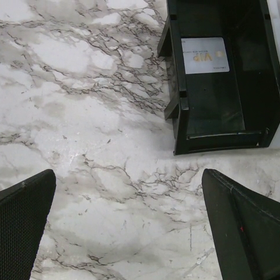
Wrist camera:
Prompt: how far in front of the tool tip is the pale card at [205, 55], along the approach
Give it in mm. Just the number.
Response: 239

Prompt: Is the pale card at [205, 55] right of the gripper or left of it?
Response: right

